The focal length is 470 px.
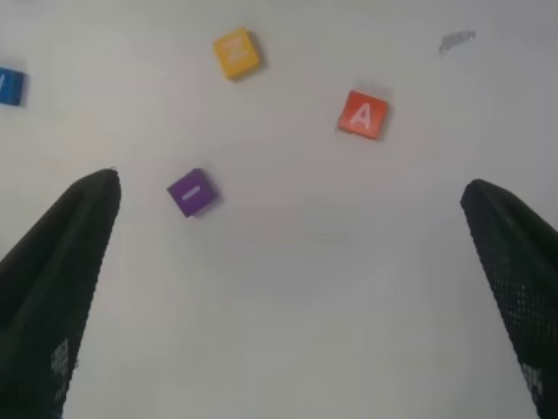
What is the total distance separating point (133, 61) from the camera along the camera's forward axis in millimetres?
383

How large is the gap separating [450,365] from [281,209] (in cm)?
19.0

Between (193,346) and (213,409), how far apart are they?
6.1 centimetres

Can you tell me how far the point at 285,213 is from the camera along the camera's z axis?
38.8 centimetres

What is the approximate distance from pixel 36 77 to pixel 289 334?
12.25 inches

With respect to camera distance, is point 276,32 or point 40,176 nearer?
point 276,32

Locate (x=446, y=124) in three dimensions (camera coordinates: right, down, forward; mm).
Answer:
(129, -66, 369)

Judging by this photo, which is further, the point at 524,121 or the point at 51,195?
the point at 51,195

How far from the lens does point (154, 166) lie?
1.287 ft

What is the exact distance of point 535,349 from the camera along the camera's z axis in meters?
0.095

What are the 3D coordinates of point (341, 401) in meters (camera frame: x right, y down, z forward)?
(0.054, 0.165, 0.404)

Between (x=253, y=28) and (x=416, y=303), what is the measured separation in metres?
0.258

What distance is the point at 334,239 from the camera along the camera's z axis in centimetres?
38.7

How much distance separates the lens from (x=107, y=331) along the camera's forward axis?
415 mm

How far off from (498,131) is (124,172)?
11.92 inches

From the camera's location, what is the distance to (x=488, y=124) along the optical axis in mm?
366

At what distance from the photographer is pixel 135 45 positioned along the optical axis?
1.249 feet

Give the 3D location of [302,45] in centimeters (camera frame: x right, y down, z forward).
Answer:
(1.8, -12.9, 37.0)

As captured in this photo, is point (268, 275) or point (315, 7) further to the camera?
point (268, 275)

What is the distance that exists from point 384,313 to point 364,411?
0.292ft

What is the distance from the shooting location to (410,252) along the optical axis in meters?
0.383
